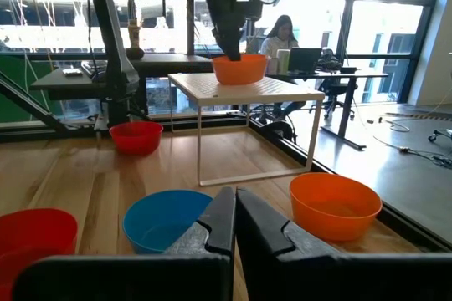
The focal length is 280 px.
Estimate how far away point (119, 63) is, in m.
0.66
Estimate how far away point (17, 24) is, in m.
2.82
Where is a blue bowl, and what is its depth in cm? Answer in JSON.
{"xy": [162, 219], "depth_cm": 37.4}
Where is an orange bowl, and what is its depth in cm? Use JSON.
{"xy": [336, 201], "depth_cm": 42.0}
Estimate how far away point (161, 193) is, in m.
0.37
